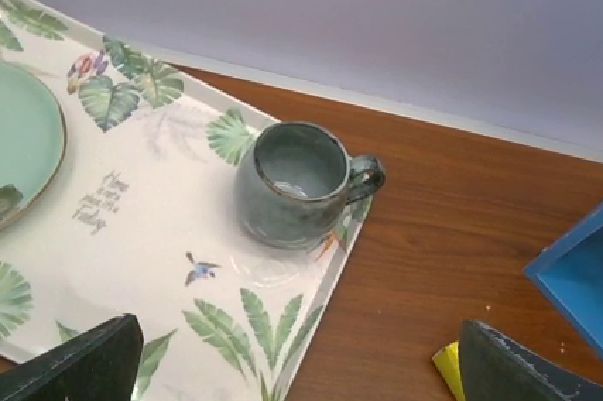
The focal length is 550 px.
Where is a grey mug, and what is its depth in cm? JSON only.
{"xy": [298, 180], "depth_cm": 48.5}
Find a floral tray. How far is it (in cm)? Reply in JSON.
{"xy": [132, 230], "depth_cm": 46.8}
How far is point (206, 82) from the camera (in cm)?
57.2
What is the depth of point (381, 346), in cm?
48.5
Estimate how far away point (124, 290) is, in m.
0.44
